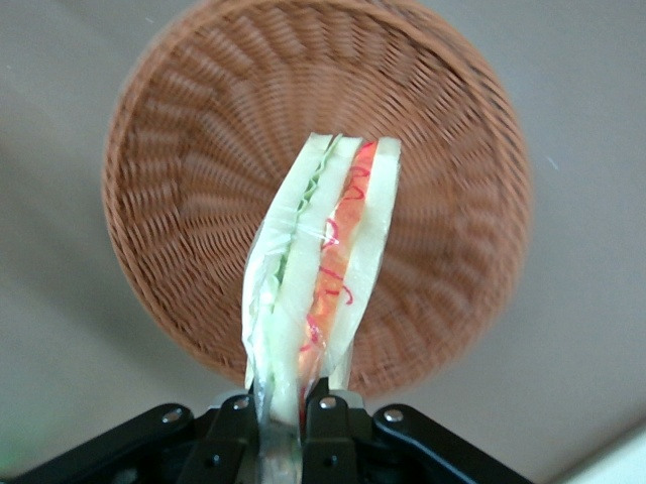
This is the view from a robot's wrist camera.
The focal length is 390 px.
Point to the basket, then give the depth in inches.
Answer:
<193, 221>, 12.6 inches
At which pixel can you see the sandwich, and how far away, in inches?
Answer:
<321, 274>, 5.5 inches
